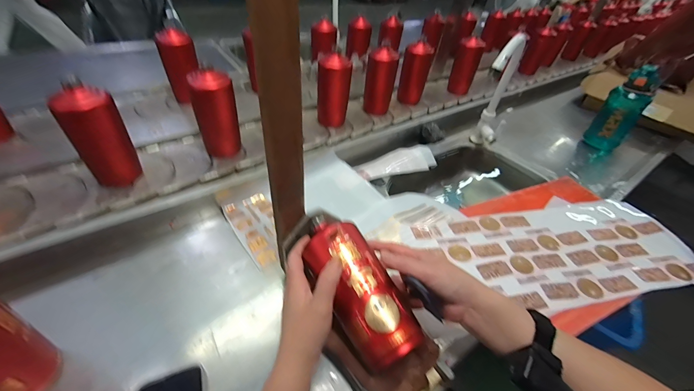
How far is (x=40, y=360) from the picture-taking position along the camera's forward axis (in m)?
0.331

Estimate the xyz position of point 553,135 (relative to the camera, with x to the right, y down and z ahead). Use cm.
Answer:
(67.5, -19.7, 96.8)

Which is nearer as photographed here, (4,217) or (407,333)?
(407,333)

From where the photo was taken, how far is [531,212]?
24.52 inches

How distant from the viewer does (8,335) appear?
0.970 feet

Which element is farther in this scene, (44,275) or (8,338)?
(44,275)

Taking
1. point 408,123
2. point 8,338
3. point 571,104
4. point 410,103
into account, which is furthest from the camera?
point 571,104

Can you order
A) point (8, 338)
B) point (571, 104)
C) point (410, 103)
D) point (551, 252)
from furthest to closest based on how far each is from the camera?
point (571, 104) > point (410, 103) > point (551, 252) > point (8, 338)

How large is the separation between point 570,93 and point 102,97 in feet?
4.729

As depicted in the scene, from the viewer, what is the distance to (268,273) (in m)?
0.485

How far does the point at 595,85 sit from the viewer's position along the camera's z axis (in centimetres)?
109.1

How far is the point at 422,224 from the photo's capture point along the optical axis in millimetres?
575

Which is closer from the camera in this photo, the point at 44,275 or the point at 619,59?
the point at 44,275

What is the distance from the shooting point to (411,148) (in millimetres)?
794

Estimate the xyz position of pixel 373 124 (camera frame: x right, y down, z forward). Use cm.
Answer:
(7.5, -19.9, 83.5)

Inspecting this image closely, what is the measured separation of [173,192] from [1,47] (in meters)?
2.337

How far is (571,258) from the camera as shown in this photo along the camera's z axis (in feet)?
1.794

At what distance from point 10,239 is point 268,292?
0.407 meters

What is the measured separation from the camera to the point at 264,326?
0.415 meters

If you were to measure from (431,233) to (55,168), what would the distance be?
0.748 metres

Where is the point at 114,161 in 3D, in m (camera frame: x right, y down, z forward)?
(-0.422, -0.062, 0.539)

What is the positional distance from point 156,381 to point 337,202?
1.319 feet

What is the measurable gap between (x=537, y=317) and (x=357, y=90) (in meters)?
0.801
